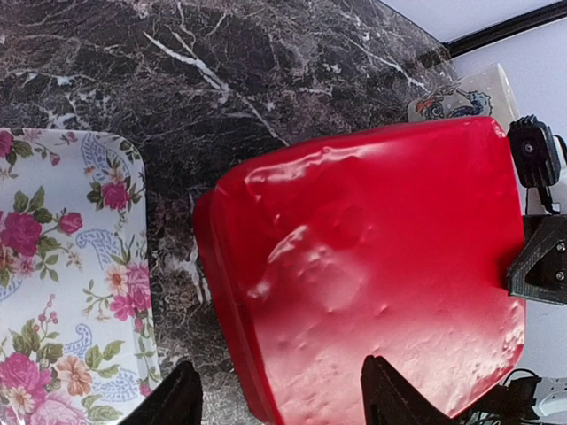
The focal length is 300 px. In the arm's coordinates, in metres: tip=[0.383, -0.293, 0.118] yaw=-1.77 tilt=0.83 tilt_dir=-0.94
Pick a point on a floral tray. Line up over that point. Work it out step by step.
Floral tray: at (80, 356)
Going straight down, the gripper lands at: (253, 360)
Offset right in the image ≈ -0.066 m
Offset up in the image ≈ -0.018 m
Image right, in the arm's axes = (cos(yaw), sin(yaw)) = (cos(-1.77), sin(-1.77)) = (-0.198, -0.980)
Image up, in the arm's axes = (-sin(yaw), cos(yaw)) = (0.980, -0.198)
Move = offset right × image right + offset up × image up = -0.066 × (-0.198, -0.980) + (-0.018) × (0.980, -0.198) = (-0.005, 0.068) m
New position = tip + move = (0.383, -0.293) + (-0.005, 0.068) = (0.378, -0.225) m
Distance to move = √((-0.005)² + 0.068²) = 0.068 m
Already lined up (within 0.02 m)? 0.068 ≥ 0.02, so no
